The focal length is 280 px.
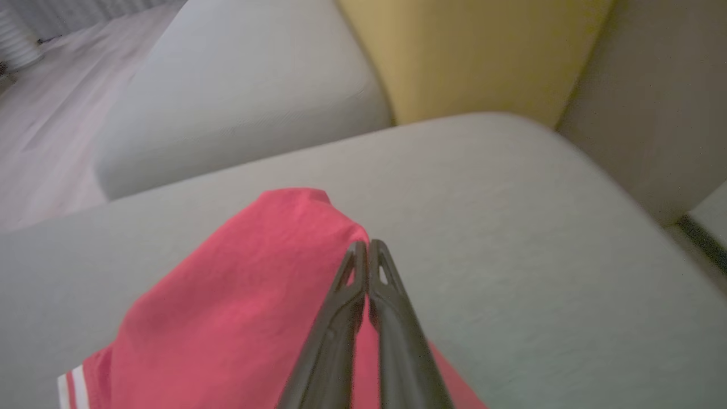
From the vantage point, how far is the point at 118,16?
267.9cm

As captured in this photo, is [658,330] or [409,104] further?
[409,104]

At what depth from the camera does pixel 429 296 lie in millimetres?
214

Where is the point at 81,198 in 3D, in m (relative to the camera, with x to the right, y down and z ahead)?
(-1.014, -0.103, 0.969)

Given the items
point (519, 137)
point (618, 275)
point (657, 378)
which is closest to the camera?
point (657, 378)

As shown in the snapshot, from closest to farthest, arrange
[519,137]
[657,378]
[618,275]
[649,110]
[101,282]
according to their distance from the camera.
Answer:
[657,378], [618,275], [101,282], [519,137], [649,110]

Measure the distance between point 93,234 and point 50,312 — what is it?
9.2cm

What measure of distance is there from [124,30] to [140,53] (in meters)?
0.888

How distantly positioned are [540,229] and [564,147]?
0.143 metres

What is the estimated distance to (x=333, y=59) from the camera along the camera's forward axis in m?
0.550

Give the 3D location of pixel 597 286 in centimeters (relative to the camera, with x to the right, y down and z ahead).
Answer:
(18.1, 4.6, 21.1)

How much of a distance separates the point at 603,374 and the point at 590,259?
0.090m

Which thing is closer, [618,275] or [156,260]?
[618,275]

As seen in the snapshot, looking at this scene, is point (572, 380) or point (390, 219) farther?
point (390, 219)

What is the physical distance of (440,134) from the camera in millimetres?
355

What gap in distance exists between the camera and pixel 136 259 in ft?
0.863

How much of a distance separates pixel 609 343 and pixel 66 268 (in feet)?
1.566

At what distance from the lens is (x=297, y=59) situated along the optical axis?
1.810ft

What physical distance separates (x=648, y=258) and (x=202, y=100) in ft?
2.127

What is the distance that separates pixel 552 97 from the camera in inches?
18.84

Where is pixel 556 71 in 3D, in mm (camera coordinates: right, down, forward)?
(310, -250, 438)

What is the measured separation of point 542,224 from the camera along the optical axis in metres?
0.250

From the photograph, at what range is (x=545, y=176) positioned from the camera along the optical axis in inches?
11.44
